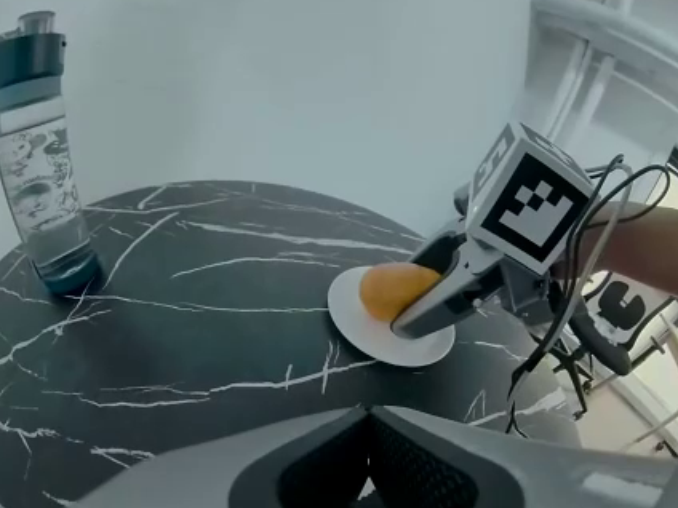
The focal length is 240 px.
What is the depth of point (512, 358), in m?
0.29
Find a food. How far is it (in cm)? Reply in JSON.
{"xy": [390, 286], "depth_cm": 22.1}
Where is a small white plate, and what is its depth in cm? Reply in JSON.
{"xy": [373, 334], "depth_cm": 24.8}
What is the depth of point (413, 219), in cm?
140.6
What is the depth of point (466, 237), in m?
0.22
